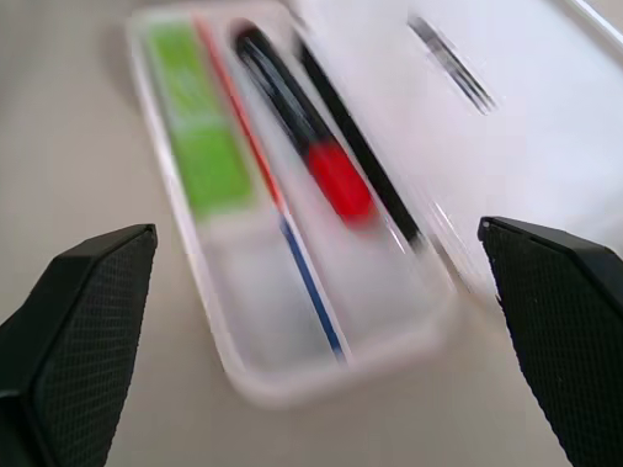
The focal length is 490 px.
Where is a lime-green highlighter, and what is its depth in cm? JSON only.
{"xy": [213, 173], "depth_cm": 21.5}
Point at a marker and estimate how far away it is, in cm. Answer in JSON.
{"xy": [323, 154], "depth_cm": 22.0}
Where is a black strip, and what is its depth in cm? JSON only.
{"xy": [381, 182], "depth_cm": 22.0}
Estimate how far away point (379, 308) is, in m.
0.183
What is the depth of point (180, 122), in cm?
23.2
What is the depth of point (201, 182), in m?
0.211
